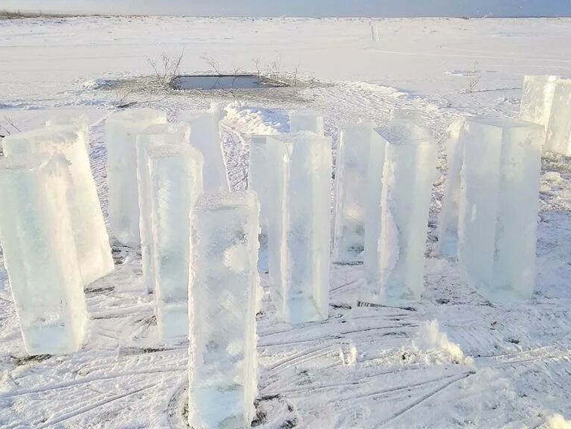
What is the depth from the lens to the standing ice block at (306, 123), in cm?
366.2
